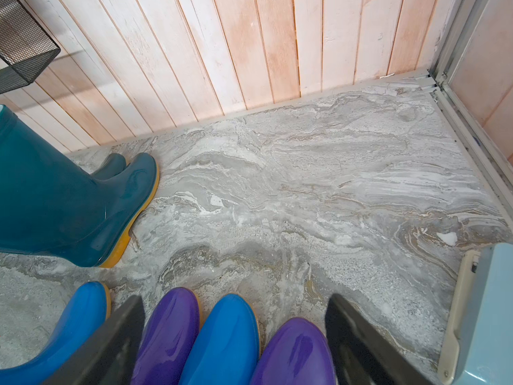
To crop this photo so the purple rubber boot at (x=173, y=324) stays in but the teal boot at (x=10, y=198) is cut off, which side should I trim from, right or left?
Left.

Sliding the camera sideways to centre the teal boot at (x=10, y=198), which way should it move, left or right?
Left.

